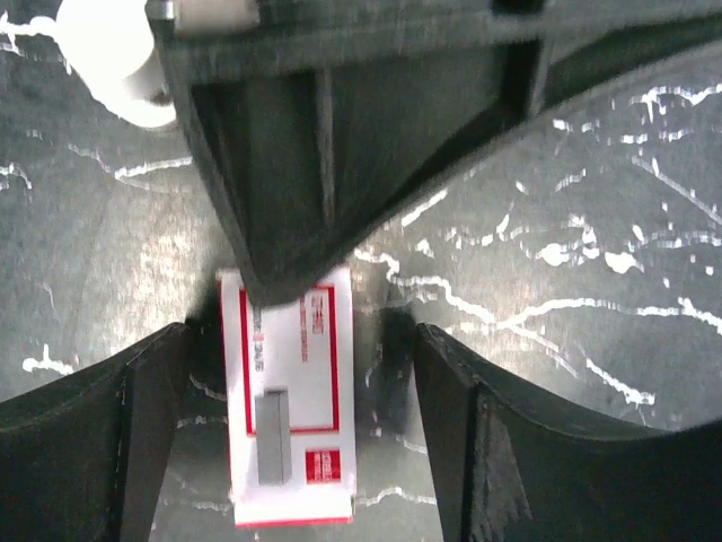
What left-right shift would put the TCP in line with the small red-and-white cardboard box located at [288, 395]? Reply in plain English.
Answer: It comes to 3 mm left.
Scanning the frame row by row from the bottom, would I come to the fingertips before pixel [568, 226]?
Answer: Yes.
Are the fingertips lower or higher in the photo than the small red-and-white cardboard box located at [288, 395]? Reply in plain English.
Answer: In the photo, the fingertips appear higher than the small red-and-white cardboard box located at [288, 395].
